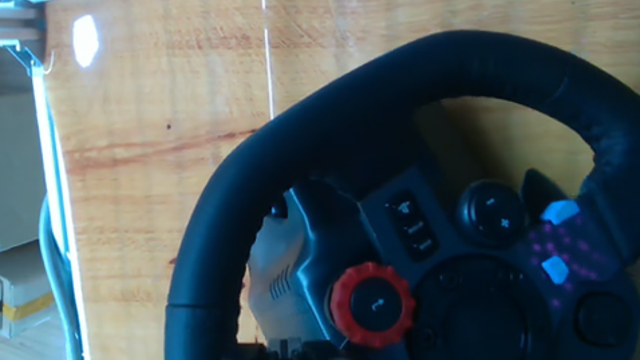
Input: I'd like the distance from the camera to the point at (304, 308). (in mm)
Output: 322 millimeters.
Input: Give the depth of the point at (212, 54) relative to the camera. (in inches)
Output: 19.4 inches.
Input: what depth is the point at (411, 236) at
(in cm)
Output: 25.9 centimeters.
